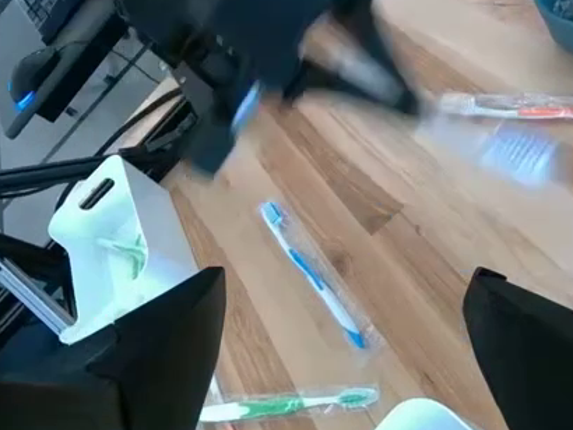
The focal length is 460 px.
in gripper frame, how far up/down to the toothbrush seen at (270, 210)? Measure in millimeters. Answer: 112 down
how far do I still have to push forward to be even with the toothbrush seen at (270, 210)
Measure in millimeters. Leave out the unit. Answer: 352
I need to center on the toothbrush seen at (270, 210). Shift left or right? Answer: left
